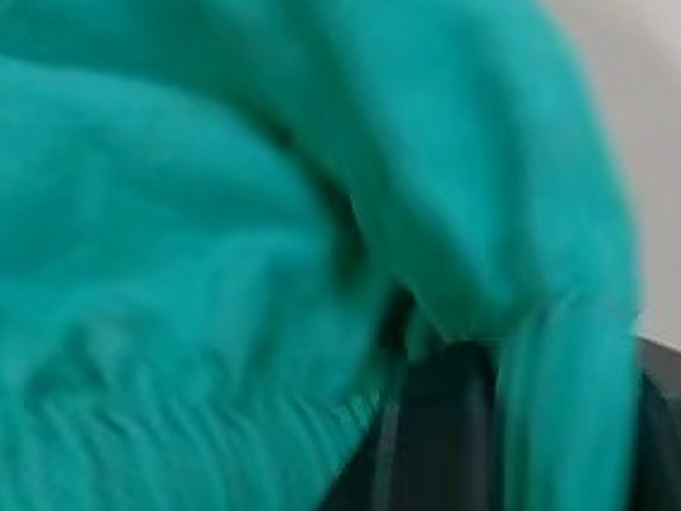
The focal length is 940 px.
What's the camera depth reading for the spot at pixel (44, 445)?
9.2cm

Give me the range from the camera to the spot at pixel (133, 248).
11.6cm

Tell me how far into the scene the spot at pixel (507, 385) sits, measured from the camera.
7.4cm

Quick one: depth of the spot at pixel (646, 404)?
7.0cm

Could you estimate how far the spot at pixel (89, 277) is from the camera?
11.4cm

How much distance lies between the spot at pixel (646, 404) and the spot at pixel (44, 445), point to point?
5.6cm

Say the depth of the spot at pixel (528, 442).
7.0cm

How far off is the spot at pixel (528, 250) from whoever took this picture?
8.0cm

